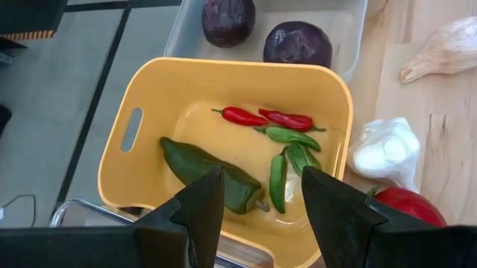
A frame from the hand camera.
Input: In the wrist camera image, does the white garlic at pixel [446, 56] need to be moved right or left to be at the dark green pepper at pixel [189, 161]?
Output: Left.
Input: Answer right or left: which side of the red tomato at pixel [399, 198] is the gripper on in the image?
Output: Left.
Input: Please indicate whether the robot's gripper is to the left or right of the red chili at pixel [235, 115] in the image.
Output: Right.
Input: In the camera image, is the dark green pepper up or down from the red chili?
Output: Down.
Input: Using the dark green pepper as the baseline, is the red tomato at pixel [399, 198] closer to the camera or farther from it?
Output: Closer.
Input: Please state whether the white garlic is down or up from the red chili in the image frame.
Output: Up.
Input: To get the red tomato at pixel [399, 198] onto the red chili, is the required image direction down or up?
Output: Up.
